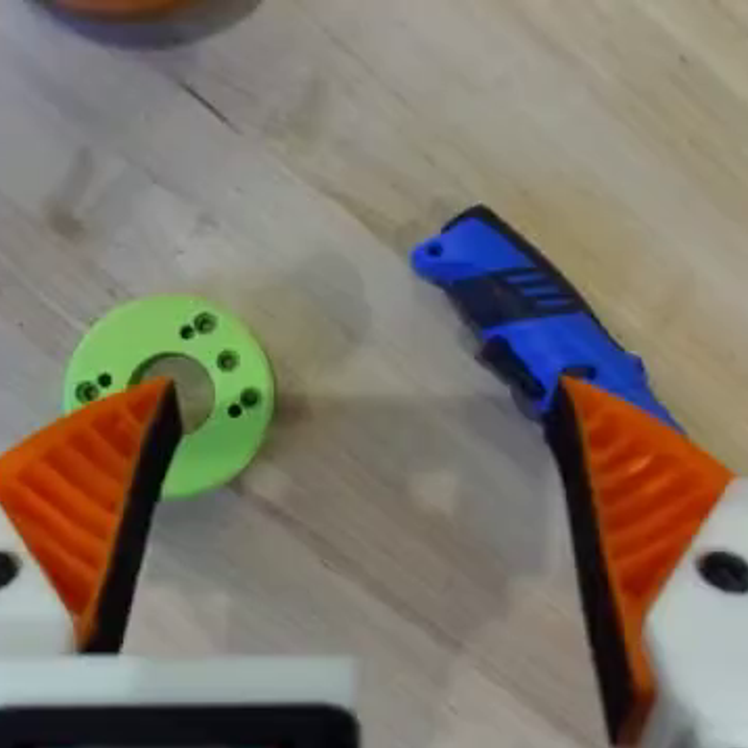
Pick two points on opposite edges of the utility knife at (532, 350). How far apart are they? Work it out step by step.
Real size: about 5.1 cm
Opposite edges: (502, 379), (584, 302)
Size in the image = sqrt((584 - 502)^2 + (379 - 302)^2) = 112 px
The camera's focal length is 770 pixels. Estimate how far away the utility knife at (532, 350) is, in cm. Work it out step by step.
Distance = focal length * real size / size in the image = 770 * 5.1 / 112 = 35.1 cm
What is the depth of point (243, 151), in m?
0.36
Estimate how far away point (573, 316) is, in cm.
34.4
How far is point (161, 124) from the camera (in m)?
0.35
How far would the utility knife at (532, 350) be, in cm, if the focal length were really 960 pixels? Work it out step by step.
Distance = focal length * real size / size in the image = 960 * 5.1 / 112 = 43.7 cm
